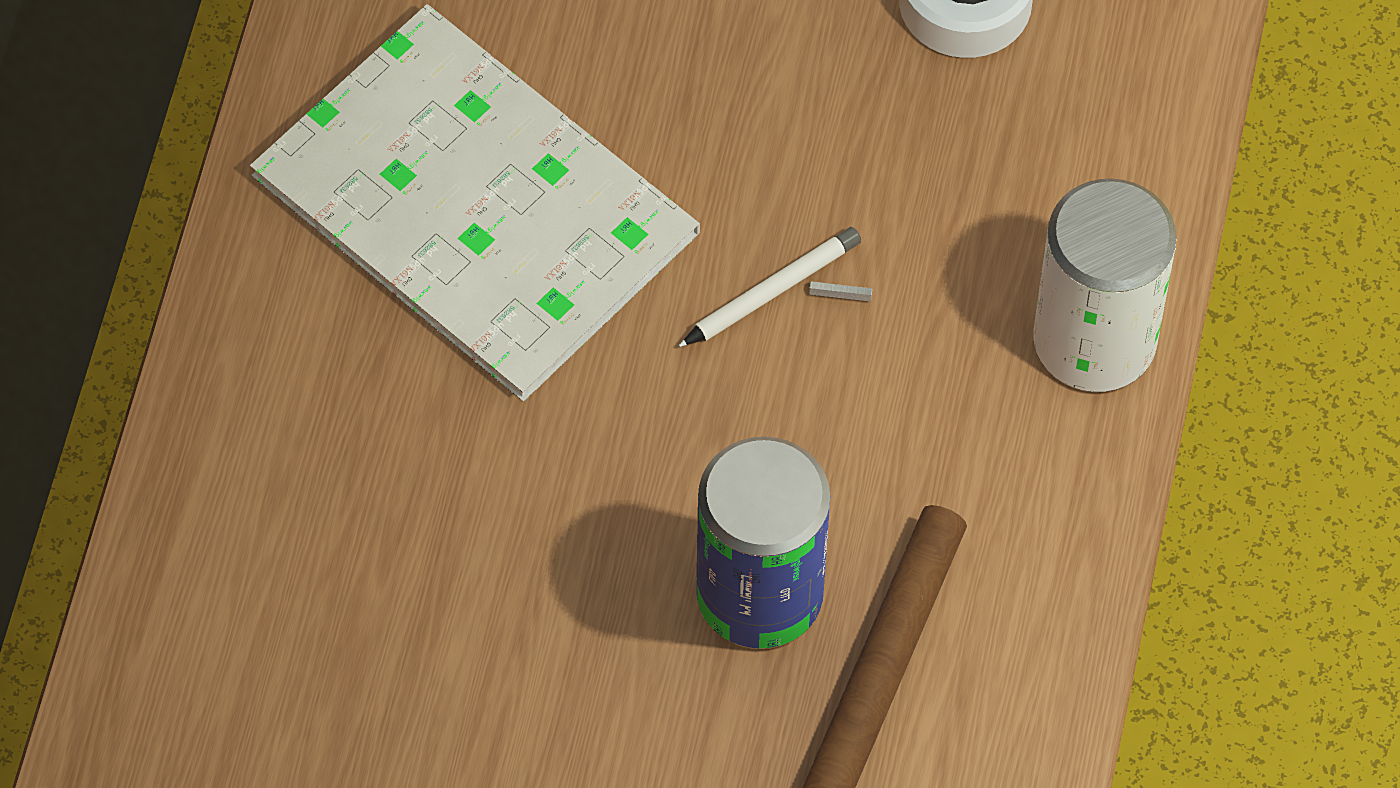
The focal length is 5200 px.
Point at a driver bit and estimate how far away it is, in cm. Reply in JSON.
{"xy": [840, 291], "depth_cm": 277.8}
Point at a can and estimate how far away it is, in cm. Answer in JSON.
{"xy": [762, 542], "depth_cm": 258.4}
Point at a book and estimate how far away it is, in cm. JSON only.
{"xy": [475, 201], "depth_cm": 279.5}
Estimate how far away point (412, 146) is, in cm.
281.0
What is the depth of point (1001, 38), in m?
2.84
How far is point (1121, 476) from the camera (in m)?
2.74
